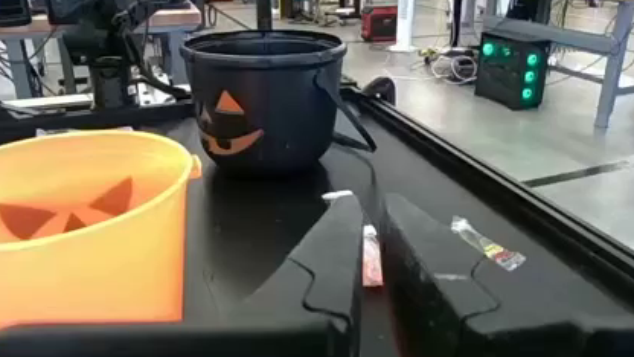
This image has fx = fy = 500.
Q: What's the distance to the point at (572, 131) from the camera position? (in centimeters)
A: 290.7 centimeters
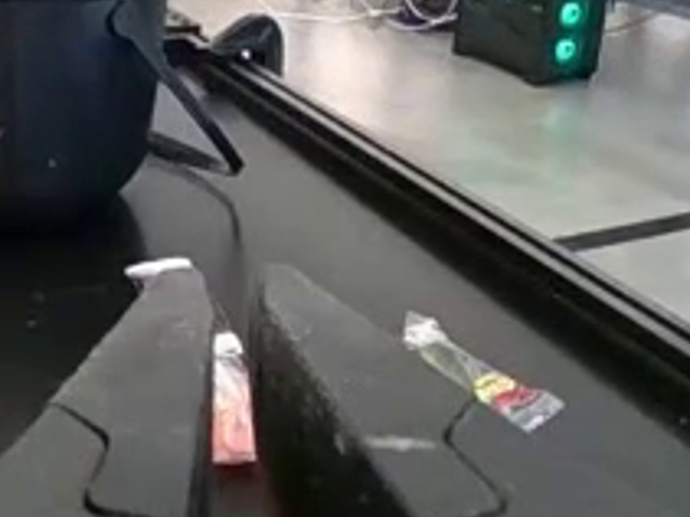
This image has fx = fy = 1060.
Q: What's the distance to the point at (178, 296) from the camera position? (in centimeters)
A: 9.5 centimeters
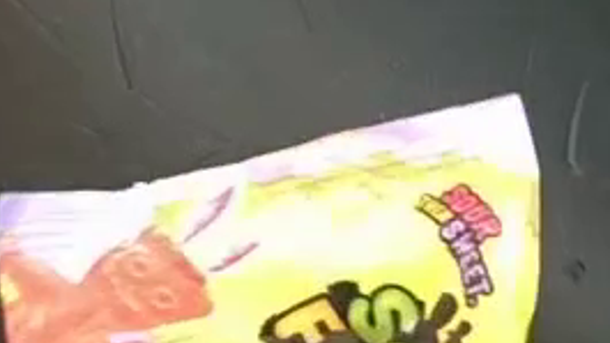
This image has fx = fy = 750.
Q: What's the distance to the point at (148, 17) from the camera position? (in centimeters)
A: 12.4 centimeters
